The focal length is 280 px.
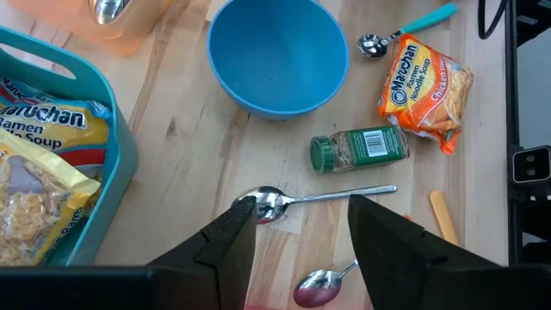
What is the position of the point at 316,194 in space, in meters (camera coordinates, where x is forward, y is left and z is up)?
(0.332, -0.046, -0.044)

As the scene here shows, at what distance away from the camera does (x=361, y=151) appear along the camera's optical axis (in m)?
0.308

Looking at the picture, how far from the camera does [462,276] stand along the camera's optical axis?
0.162 feet

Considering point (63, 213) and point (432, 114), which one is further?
point (432, 114)

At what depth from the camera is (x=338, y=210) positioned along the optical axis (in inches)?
13.06

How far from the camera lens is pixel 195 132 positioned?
1.072 feet

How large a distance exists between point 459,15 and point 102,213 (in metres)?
0.553

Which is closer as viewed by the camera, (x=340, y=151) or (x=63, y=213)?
(x=63, y=213)

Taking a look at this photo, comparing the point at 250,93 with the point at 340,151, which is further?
the point at 250,93

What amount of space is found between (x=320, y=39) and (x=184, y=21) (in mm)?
177

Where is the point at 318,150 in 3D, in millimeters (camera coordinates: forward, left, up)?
(310, -45, 8)

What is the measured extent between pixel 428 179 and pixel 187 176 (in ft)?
0.988

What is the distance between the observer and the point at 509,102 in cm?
41.1

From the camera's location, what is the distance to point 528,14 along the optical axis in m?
0.592

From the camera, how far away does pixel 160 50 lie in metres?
0.343

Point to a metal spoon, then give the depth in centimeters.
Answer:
(318,198), 32.8 centimeters

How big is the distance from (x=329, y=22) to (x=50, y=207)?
1.054 feet

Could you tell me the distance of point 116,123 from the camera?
201mm
